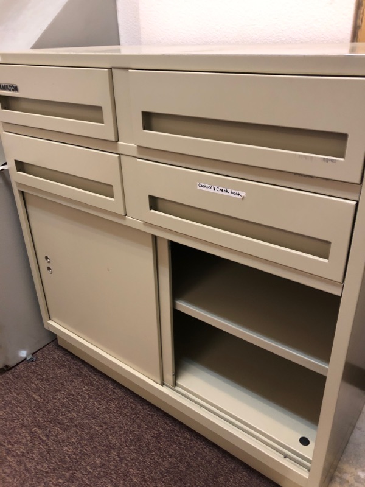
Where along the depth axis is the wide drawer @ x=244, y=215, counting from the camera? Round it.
That's 119 cm.
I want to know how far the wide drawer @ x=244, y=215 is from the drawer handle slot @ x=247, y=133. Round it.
Looks like 17 cm.
